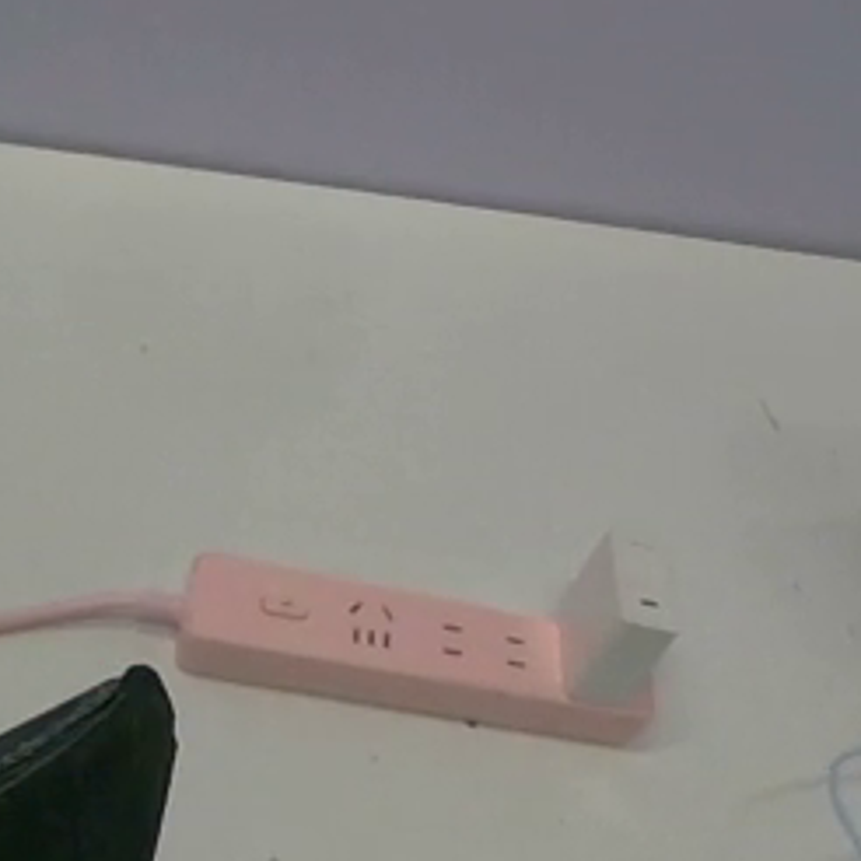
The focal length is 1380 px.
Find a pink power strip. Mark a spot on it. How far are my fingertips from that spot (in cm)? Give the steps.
Where the fingertips would meet: pixel (556, 718), depth ≈ 14.9 cm
Pink power strip: pixel (260, 624), depth ≈ 54.2 cm
Forward = object depth − fingertip depth = 54.2 − 14.9 = 39.3 cm
Right of the fingertips ≈ -13.3 cm
Down from the fingertips ≈ 1.0 cm
Total distance = √(forward² + right² + down²) = √(39.3² + (-13.3)² + 1.0²) = 41.5 cm
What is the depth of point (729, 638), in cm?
69.0
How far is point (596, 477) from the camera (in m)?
0.73
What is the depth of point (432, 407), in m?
0.71
